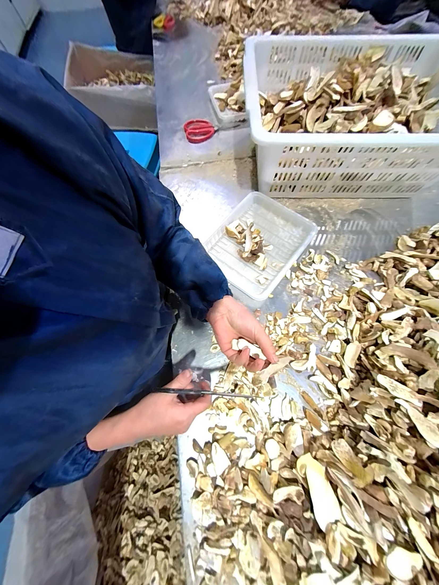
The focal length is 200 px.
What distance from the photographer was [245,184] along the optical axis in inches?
24.25

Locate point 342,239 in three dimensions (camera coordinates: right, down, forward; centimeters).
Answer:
(32.1, -13.8, 52.6)

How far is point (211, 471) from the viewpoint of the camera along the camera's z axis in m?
0.344

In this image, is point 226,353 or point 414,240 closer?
point 226,353

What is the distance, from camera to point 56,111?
0.162m

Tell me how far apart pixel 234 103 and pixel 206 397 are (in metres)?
0.953

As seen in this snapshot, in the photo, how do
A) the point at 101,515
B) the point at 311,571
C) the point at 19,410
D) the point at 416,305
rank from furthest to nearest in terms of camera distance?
1. the point at 101,515
2. the point at 416,305
3. the point at 311,571
4. the point at 19,410

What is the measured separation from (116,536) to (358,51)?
1471mm

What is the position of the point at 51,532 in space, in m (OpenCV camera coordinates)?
(-0.313, 0.447, 0.375)

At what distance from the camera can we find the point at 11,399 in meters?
0.155

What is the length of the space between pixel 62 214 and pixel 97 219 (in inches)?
1.24

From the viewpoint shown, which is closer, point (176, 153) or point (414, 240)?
point (414, 240)

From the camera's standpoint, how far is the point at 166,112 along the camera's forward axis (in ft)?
2.572

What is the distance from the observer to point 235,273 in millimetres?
490

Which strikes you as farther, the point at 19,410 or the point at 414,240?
the point at 414,240

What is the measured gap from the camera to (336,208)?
1.865 ft

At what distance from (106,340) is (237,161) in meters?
0.684

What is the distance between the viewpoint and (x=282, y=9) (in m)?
1.023

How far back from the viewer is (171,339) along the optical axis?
1.449 feet

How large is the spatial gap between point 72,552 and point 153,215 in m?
0.677

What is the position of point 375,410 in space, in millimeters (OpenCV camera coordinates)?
(265, 202, 342)

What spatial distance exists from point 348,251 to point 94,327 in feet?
1.868

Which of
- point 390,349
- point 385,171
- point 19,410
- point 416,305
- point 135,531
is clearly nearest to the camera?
point 19,410
